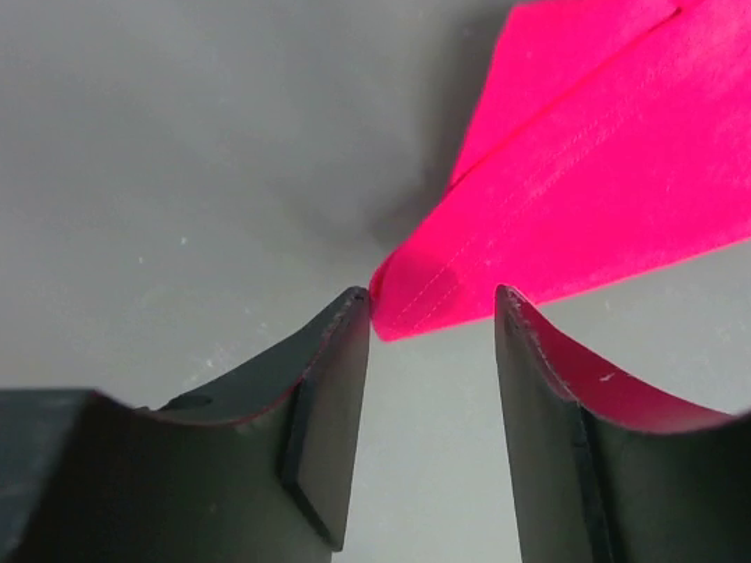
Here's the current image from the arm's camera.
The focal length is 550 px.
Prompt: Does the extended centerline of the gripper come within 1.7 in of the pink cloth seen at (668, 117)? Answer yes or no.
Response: No.

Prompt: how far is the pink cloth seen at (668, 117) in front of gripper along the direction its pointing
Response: 55 mm.

